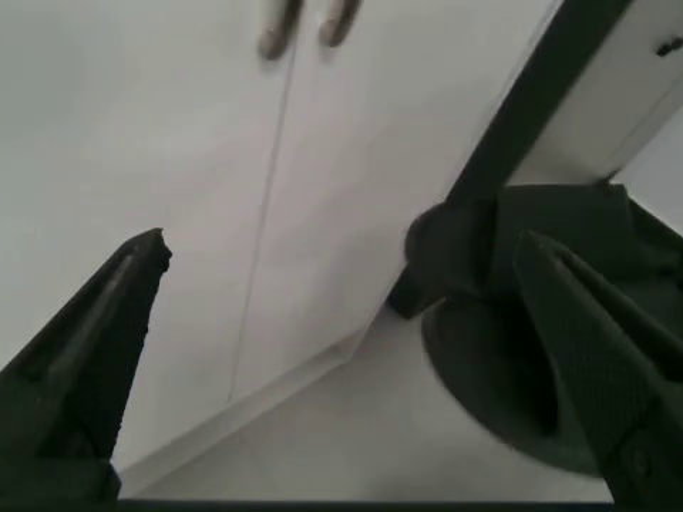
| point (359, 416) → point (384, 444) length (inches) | 2.4 |
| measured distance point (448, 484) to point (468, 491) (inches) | 1.3 |
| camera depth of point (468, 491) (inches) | 29.3 |
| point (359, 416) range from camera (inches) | 31.1 |
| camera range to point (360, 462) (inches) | 28.9 |
